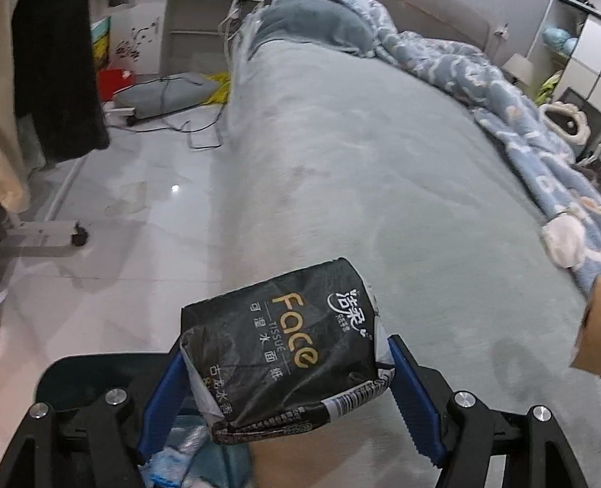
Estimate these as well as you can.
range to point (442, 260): 8.2 in
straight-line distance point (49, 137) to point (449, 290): 24.7 in
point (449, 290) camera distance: 7.4 in
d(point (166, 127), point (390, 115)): 37.7 in
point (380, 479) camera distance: 4.4 in
